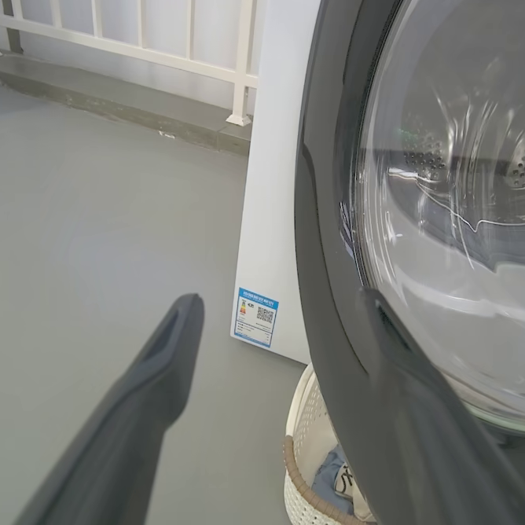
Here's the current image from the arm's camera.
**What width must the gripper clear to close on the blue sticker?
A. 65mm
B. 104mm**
A

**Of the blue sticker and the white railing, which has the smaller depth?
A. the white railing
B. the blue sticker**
B

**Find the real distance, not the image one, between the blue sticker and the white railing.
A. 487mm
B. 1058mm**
B

